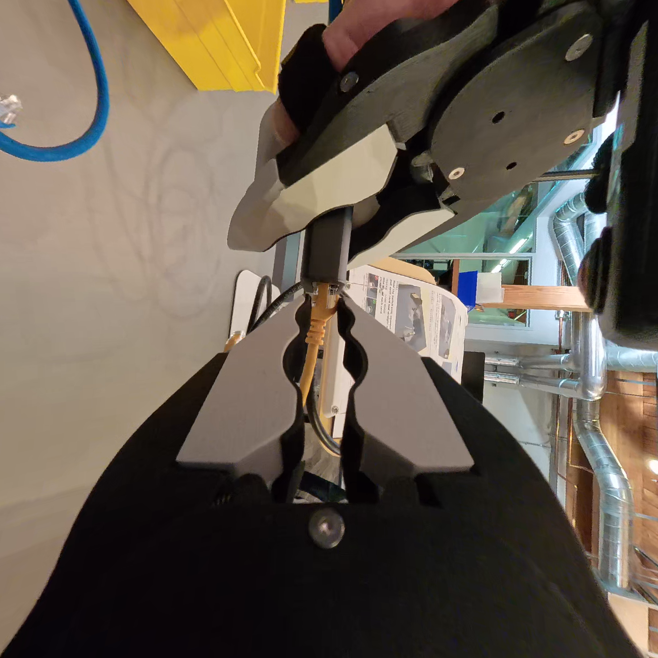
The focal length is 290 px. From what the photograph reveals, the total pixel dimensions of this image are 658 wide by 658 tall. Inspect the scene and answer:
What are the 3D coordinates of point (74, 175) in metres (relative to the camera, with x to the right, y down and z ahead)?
(-0.212, -0.128, 0.240)

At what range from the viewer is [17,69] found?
0.20 m

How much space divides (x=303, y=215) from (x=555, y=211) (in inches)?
184.32

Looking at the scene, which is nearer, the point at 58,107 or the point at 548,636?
the point at 548,636

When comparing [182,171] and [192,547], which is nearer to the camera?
[192,547]

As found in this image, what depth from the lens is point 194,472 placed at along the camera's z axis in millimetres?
61

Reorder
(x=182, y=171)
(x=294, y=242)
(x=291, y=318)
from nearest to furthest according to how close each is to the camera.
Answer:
(x=291, y=318)
(x=182, y=171)
(x=294, y=242)

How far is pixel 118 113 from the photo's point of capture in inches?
10.69

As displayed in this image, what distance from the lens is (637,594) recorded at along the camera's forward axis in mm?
2425

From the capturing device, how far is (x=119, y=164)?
275 millimetres

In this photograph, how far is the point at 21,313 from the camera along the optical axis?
21.3 centimetres

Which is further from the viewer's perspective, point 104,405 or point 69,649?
point 104,405

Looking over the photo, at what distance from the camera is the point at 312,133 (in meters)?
0.09

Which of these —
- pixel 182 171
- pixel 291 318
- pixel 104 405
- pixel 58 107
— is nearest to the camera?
pixel 291 318

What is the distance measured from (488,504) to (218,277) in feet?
1.43

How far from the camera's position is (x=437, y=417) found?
75 mm

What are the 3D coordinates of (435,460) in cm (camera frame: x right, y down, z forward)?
(2.3, 2.9, 6.5)

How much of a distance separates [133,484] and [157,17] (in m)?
0.42

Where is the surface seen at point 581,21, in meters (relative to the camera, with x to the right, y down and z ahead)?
(0.062, -0.076, 0.072)

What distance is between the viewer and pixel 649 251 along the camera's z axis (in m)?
0.06

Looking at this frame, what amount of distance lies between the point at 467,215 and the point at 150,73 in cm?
36.2

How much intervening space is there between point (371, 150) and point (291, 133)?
0.108 feet

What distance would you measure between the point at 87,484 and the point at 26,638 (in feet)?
1.01
